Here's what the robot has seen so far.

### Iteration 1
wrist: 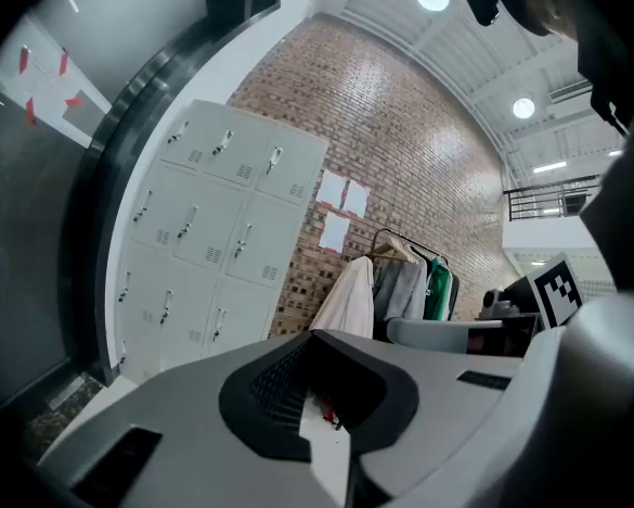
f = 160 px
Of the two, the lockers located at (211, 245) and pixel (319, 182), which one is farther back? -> pixel (319, 182)
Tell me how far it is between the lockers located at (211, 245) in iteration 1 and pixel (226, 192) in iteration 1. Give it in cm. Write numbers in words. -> twenty-seven centimetres
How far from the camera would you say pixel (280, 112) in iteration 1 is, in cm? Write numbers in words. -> one hundred fifteen centimetres

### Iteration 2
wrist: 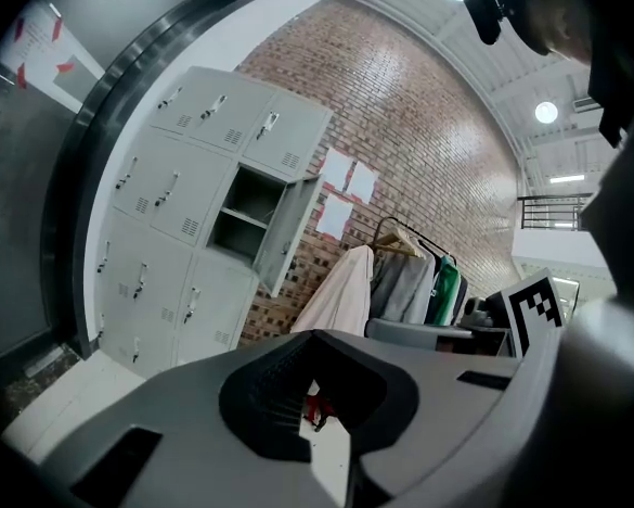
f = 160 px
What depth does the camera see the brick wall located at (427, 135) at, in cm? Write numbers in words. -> one hundred thirty-six centimetres
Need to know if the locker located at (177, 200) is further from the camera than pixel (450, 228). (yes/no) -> no
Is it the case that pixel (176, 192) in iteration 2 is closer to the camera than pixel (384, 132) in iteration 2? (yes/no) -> yes
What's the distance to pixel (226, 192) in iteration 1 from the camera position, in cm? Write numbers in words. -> seventy-one centimetres
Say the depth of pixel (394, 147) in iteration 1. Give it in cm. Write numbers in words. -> one hundred fifty-two centimetres
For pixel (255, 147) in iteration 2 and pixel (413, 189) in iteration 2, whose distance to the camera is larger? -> pixel (413, 189) in iteration 2
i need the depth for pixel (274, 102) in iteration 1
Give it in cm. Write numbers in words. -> one hundred thirteen centimetres
